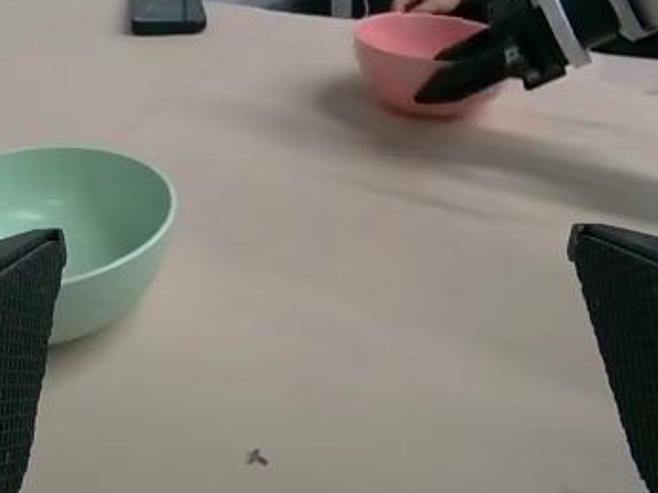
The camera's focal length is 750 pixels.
1. between pixel (120, 220) and pixel (408, 105) which is further from camera
[A] pixel (120, 220)
[B] pixel (408, 105)
B
2. what depth is pixel (503, 40) at
[A] 40.0 inches
[B] 19.0 inches
[C] 177.1 inches
[D] 84.2 inches
B
3. Range to pixel (48, 325)?
[A] 1.9 inches
[B] 3.8 inches
B
4. Estimate the distance from the camera to pixel (101, 184).
[A] 7.7 inches
[B] 15.3 inches
B
5. How far is pixel (499, 135) from where the picture was taken?
[A] 20.5 inches
[B] 14.1 inches
[C] 29.8 inches
A
6. Can you measure pixel (499, 135) to pixel (408, 105)?
[A] 0.7 inches
[B] 0.4 inches
[C] 1.4 inches
[D] 2.7 inches
D
